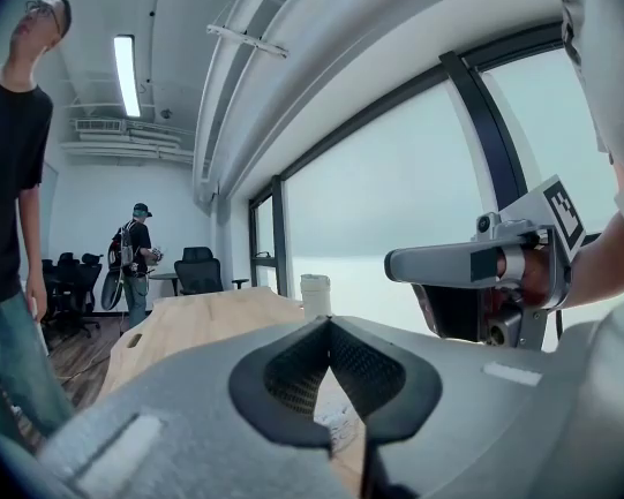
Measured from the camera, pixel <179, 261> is 1.6 m away.
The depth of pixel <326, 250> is 1.2 m.
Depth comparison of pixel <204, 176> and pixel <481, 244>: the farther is pixel <204, 176>.
